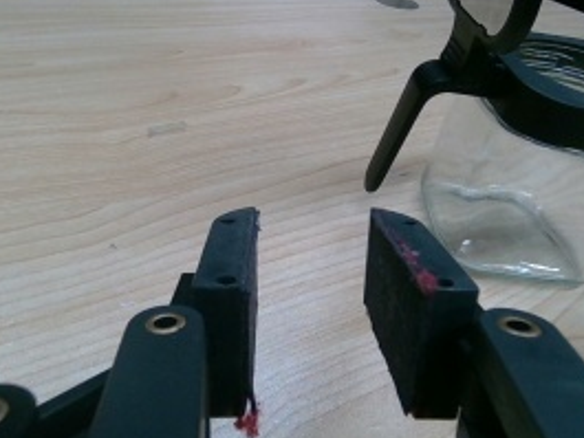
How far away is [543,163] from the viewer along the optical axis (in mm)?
173

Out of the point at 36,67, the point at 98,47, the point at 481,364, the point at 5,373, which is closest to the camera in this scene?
the point at 481,364

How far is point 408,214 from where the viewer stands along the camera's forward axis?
23.5cm

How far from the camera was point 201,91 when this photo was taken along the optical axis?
0.976 ft

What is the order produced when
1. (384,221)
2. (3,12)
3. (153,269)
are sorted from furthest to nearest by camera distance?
(3,12) > (153,269) > (384,221)

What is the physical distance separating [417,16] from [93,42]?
319 mm

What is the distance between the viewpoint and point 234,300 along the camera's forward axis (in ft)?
0.24

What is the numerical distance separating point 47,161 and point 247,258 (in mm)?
178

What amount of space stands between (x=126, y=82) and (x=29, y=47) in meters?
0.08

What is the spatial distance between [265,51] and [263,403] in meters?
0.28

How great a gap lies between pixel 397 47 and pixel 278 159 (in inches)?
8.65

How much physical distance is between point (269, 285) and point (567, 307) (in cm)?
12.4

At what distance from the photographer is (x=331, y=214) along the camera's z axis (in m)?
0.23

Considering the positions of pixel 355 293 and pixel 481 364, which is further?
pixel 355 293

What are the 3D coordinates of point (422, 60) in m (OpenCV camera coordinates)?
(0.106, -0.130, 0.397)

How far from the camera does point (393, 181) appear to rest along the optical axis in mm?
254

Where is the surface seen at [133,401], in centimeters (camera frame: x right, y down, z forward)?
(-1.8, 2.1, 5.4)

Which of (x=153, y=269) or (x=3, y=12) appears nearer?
(x=153, y=269)

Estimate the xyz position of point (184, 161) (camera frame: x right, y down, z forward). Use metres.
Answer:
(-0.054, -0.029, 0.238)

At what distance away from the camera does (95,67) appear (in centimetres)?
30.1

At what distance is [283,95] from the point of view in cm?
31.1

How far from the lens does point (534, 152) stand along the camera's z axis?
0.17m

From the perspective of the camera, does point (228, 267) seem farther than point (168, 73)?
No
